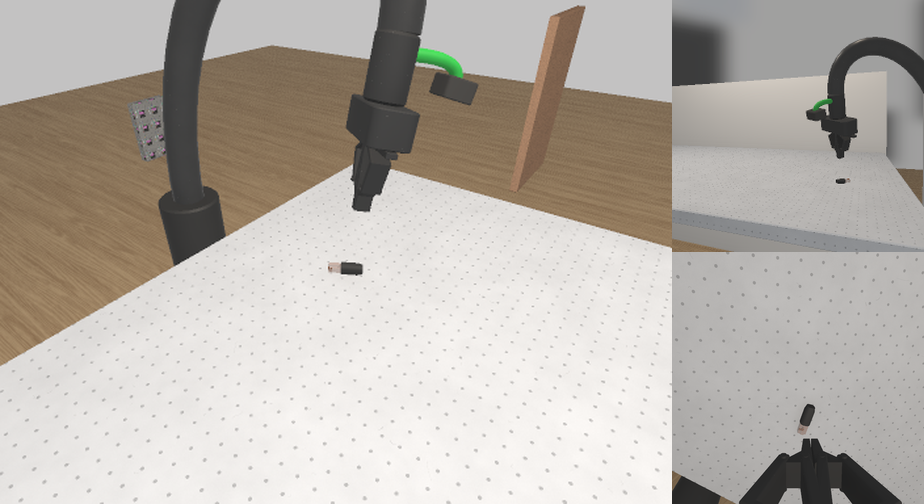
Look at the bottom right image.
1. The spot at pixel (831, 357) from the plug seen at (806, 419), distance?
Close to 8.6cm.
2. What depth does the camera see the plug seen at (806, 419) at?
It's 20.8cm away.
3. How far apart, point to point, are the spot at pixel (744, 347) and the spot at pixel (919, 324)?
My estimate is 22.1cm.
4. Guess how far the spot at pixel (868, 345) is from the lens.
Approximately 20.3cm.
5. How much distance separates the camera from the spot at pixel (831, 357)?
Estimated at 20.2cm.
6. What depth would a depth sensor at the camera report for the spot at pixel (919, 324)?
20.5cm or so.
